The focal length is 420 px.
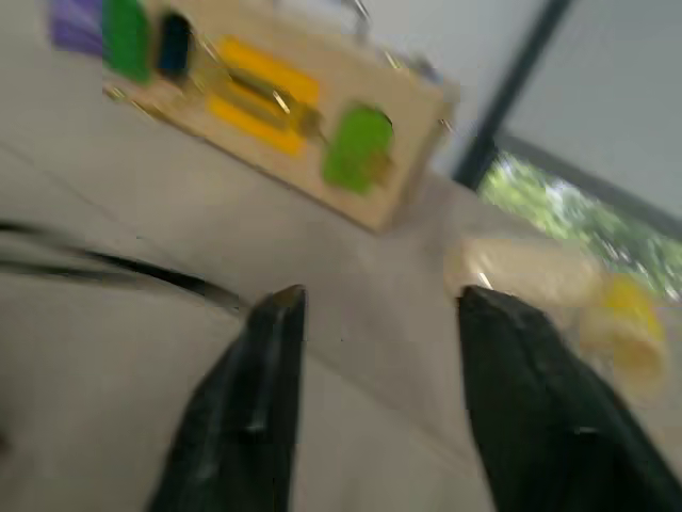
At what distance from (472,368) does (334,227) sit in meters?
0.262

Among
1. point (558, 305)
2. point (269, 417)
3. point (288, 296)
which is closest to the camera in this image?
point (269, 417)

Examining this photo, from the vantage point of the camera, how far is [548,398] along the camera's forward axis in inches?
2.44

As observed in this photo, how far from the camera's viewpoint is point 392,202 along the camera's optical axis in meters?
0.322

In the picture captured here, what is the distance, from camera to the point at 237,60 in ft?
1.037

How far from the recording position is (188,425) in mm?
63

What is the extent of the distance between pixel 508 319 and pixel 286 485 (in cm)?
5.0

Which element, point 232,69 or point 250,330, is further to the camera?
point 232,69

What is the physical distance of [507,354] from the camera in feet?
0.234

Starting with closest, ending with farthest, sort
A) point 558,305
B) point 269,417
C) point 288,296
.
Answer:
point 269,417 → point 288,296 → point 558,305

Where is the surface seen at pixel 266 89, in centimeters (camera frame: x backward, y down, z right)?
(-31.6, -12.7, -5.3)

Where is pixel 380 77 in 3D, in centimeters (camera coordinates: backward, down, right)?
(-29.0, -12.5, 3.1)

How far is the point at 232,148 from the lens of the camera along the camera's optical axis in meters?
0.349

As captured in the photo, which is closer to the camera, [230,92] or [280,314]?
[280,314]

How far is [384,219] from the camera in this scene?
1.102ft

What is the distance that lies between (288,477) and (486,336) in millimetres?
45

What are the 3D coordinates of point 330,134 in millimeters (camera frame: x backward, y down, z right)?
(-313, -91, -4)

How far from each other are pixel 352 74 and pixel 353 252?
0.131 meters

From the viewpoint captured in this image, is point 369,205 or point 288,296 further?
point 369,205

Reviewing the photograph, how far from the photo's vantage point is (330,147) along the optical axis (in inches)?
12.49

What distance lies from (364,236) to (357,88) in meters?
0.116

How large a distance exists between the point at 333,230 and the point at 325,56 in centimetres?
13.0

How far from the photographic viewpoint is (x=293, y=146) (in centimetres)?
32.7
